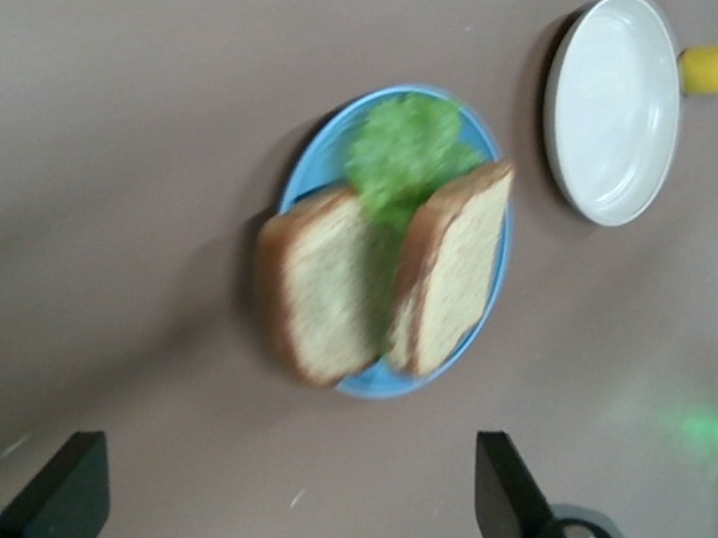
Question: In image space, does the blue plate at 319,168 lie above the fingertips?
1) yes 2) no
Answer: 1)

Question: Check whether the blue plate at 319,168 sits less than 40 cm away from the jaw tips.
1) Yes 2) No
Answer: 1)

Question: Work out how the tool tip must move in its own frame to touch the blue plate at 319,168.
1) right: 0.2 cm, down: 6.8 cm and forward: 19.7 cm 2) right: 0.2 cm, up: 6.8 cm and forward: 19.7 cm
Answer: 2)

